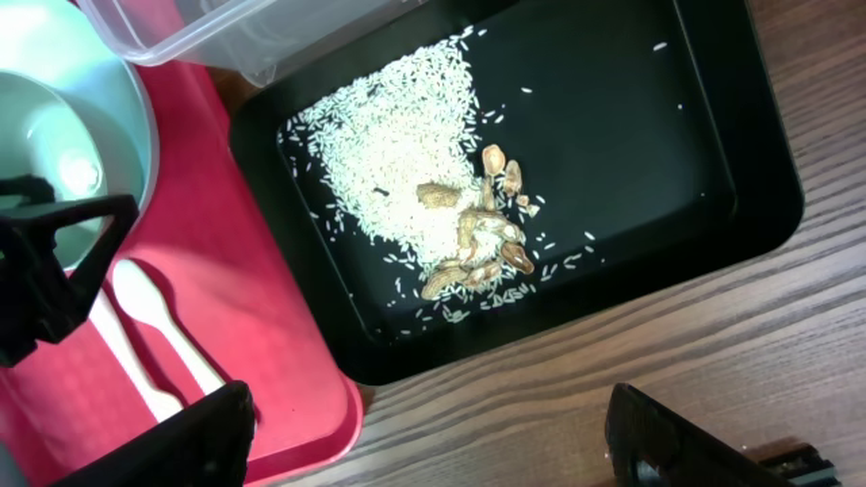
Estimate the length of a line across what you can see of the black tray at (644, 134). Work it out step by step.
Actual size ~ 27.0 cm
Edge pixels: (276, 240), (763, 68)
Size in pixels = sqrt((763 - 276)**2 + (240 - 68)**2) = 516 px
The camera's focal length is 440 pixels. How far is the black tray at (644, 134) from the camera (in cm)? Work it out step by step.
Distance = focal length * actual size / size in pixels = 440 * 27.0 / 516 = 23.0 cm
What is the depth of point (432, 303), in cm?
29.1
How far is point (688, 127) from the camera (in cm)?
25.0
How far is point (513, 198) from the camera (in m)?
0.269
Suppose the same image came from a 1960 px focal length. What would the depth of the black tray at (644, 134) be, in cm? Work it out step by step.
Distance = focal length * actual size / size in pixels = 1960 * 27.0 / 516 = 102.6 cm
